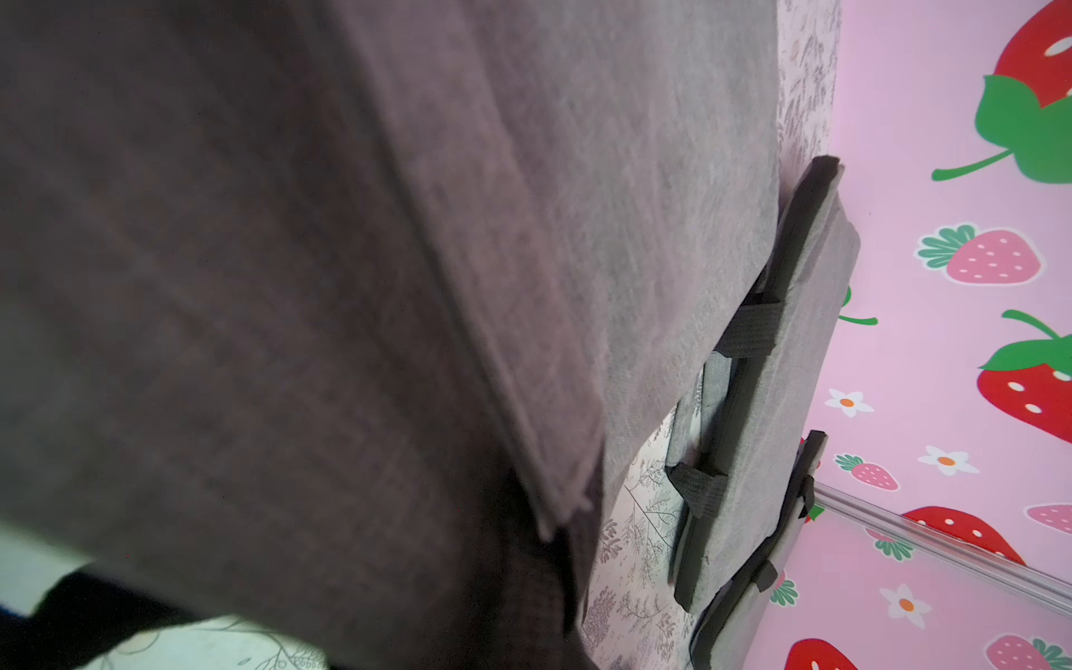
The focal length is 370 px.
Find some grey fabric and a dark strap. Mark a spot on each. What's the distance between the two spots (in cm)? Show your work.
Grey fabric: pixel (761, 426), depth: about 32.2 cm
Dark strap: pixel (750, 336), depth: about 28.6 cm
Difference in the image plane: about 7.9 cm
Depth difference = 32.2 - 28.6 = 3.6 cm
Distance = sqrt(difference in the image plane^2 + depth difference^2) = sqrt(7.9^2 + 3.6^2) = 8.7 cm
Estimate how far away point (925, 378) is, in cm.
53.0
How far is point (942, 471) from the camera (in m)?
0.603
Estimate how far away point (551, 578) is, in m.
0.074
